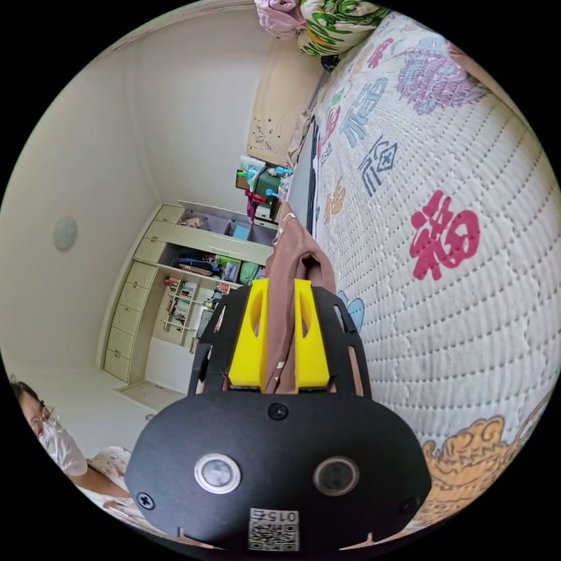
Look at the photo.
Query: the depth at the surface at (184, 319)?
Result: About 2.731 meters.
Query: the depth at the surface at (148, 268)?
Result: About 2.498 meters.
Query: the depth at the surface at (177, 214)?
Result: About 2.842 meters.
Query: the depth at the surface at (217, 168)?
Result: About 2.086 meters.
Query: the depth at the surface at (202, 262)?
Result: About 2.705 meters.
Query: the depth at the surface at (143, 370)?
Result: About 2.323 meters.
